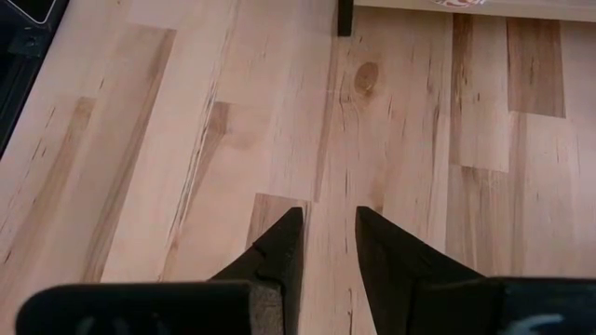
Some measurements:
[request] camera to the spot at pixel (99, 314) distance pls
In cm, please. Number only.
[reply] 3.5
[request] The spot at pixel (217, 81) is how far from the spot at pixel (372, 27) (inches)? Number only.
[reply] 5.2
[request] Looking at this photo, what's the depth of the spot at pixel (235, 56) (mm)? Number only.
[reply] 236
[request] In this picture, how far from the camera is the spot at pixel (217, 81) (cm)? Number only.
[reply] 23.0
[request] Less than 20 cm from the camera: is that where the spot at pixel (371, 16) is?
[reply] no
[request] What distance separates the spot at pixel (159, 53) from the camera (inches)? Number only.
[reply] 9.3
